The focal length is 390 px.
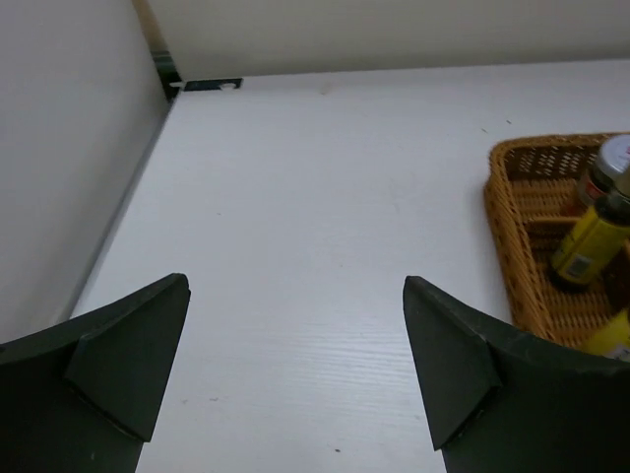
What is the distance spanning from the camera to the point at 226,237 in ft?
1.61

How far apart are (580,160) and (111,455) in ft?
1.79

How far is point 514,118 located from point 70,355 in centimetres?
62.9

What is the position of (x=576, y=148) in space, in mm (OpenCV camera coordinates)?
(315, -108, 448)

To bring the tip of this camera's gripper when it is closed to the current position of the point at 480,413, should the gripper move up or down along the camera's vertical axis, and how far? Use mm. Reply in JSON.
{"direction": "down", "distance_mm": 20}

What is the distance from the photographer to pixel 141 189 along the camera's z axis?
22.17 inches

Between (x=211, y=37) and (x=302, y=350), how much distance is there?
1.838 feet

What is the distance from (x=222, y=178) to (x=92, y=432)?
49.3 cm

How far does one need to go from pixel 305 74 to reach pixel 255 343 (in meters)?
0.49

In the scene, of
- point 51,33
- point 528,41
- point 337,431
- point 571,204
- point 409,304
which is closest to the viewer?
point 409,304

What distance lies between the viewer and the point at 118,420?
0.10m

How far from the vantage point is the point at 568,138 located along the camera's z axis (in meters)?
0.45

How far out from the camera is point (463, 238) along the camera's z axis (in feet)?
1.49

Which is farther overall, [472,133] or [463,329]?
[472,133]

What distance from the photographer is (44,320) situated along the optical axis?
468mm

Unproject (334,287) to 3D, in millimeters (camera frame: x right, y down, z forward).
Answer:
(30, 53, 435)

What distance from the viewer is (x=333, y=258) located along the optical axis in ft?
1.50

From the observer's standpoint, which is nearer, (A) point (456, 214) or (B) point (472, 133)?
(A) point (456, 214)

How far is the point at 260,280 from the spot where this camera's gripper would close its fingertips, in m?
0.31

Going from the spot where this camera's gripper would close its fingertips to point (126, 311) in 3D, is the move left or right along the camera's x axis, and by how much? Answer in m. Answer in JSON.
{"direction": "left", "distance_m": 0.043}

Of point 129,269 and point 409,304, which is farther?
point 129,269

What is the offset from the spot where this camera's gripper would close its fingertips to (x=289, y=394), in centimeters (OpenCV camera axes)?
(-1.2, 13.3, 22.4)

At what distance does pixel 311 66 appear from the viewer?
69.0 centimetres

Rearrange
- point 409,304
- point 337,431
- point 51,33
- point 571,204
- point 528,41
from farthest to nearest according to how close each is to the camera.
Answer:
point 528,41 → point 51,33 → point 571,204 → point 337,431 → point 409,304

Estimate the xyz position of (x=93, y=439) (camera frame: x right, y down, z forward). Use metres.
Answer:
(-0.048, 0.045, 0.086)

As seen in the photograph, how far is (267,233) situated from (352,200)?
0.12 metres

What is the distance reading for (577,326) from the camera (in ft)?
1.23
